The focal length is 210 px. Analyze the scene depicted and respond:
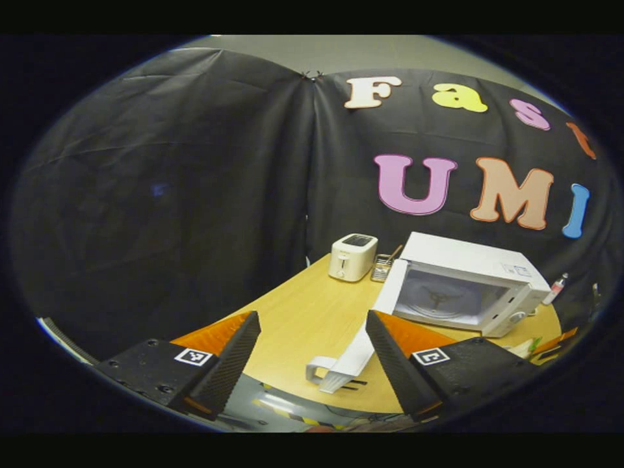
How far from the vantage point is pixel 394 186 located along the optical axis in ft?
2.418

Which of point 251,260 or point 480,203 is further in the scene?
point 251,260

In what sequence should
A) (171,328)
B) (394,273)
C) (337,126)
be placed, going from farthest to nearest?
1. (337,126)
2. (171,328)
3. (394,273)

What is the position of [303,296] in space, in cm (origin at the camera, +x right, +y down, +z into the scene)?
(-2.8, 24.4, 68.0)

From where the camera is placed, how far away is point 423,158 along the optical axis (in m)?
0.649

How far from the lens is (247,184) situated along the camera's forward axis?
69.5 centimetres

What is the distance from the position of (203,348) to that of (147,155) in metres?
0.606

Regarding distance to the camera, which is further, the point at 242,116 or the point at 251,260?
the point at 251,260

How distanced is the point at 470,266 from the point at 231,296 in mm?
810

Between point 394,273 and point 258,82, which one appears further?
point 258,82

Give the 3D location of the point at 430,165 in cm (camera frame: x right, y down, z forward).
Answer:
(43.5, -28.9, 63.7)

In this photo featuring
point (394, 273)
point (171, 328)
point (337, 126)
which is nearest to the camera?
point (394, 273)

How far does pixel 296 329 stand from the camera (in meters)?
0.514

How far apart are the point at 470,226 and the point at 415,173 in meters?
0.313

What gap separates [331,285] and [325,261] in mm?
210

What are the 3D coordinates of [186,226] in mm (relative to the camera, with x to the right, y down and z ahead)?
(-389, -27, 558)

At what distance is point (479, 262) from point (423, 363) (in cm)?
53.1

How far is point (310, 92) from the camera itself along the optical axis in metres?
0.782

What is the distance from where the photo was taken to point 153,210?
46.5 cm

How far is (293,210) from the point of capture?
35.86 inches

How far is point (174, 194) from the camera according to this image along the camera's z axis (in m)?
0.505

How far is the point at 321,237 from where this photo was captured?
975 mm

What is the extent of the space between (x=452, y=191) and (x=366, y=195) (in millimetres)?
351
